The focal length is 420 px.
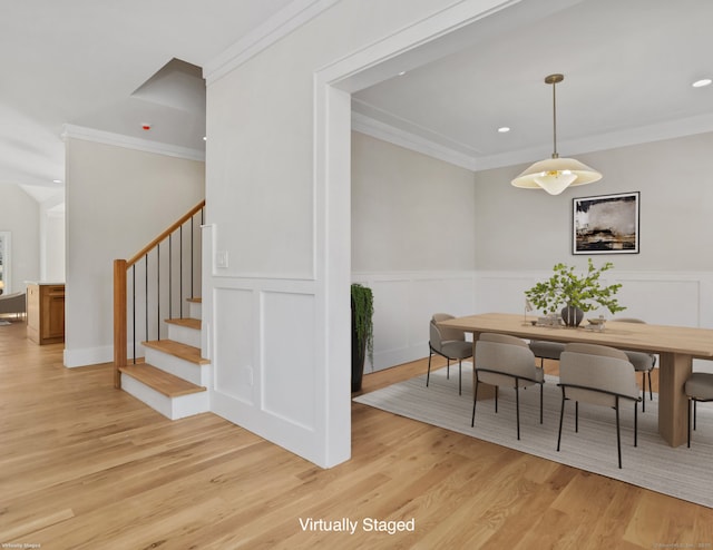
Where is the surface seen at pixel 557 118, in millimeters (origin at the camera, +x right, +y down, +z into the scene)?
(2189, -1704, 4543)

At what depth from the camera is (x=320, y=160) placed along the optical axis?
242 centimetres

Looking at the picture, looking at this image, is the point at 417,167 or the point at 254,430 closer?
the point at 254,430

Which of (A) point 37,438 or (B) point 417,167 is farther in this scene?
(B) point 417,167

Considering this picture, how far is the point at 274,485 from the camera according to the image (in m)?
2.20

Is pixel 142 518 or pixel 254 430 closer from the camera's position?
pixel 142 518

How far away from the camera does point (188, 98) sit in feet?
14.1

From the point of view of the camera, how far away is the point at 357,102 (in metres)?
4.16

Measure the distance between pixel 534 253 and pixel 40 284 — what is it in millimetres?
7239

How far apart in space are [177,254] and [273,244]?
3316mm

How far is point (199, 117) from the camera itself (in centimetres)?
455

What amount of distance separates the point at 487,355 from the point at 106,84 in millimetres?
3950

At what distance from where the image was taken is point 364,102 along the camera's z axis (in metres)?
4.16

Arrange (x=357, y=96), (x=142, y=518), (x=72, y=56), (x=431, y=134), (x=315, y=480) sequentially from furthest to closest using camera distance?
(x=431, y=134) → (x=357, y=96) → (x=72, y=56) → (x=315, y=480) → (x=142, y=518)

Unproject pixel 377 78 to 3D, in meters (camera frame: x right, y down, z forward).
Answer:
(0.12, -1.10, 2.34)

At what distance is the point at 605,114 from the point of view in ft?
14.4

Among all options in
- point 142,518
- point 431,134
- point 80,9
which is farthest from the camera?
point 431,134

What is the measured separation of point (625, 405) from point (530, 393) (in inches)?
29.2

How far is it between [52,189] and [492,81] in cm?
942

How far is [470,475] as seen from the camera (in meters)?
2.33

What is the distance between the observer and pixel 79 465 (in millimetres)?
2408

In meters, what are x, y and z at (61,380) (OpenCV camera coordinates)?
(-2.98, 1.07, 4.22)

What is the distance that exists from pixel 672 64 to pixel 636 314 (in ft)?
9.18
